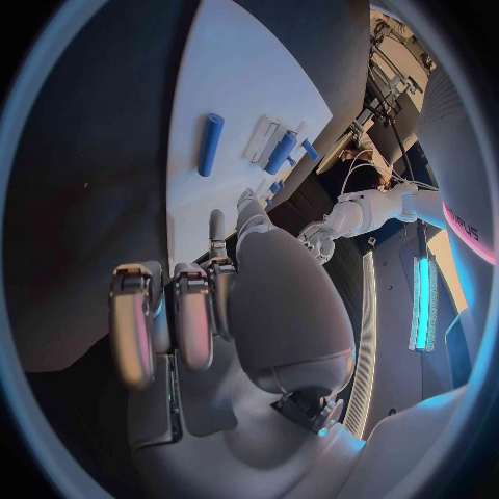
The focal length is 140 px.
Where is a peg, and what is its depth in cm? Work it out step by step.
Location: (210, 143)
Opposite edges: (202, 176), (216, 114)
Size in the image = √((216 - 202)² + (176 - 114)²) = 64 px
Real size ≈ 4.9 cm
Depth = focal length · real size / size in the image = 140 · 4.9 / 64 = 10.7 cm
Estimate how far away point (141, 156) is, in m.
0.08
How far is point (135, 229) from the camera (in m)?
0.13
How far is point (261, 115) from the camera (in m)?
0.13
